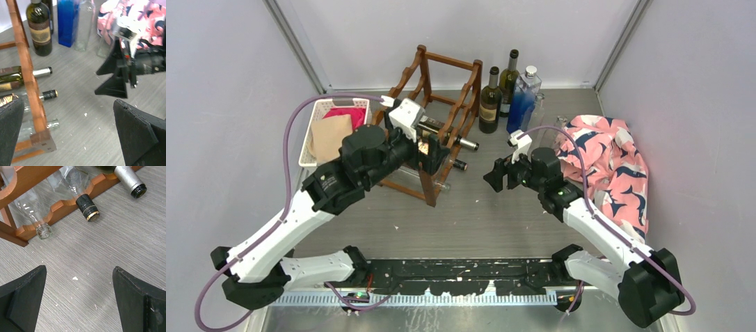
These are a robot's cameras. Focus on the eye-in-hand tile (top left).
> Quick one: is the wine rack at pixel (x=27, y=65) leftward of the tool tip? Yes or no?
yes
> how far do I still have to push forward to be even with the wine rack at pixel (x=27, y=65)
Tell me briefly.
Around 14.0 cm to go.
